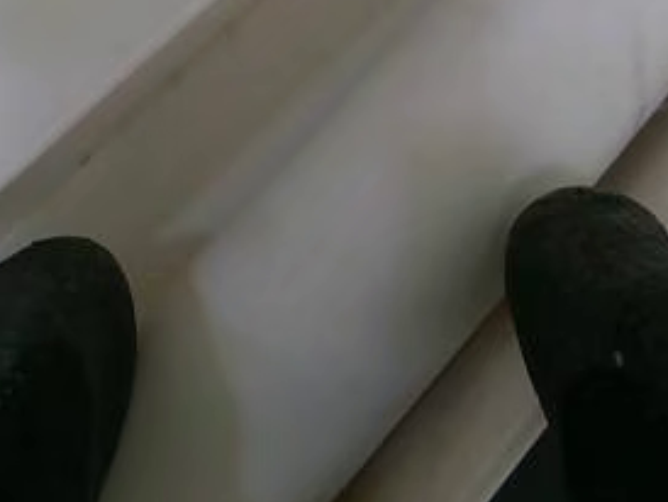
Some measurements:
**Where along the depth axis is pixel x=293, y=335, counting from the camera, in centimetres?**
The camera is 10.3 centimetres from pixel x=293, y=335.

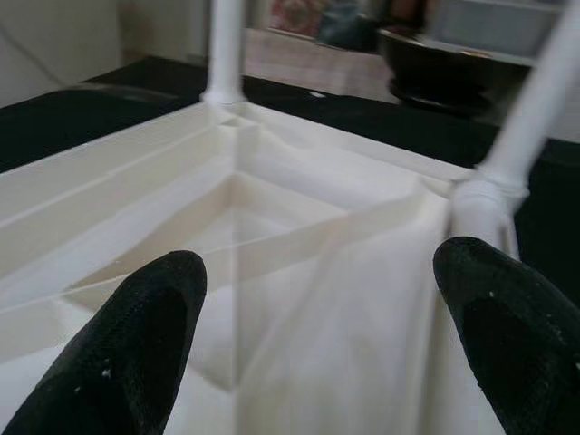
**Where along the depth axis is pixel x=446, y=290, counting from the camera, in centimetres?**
The camera is 9.5 centimetres from pixel x=446, y=290.

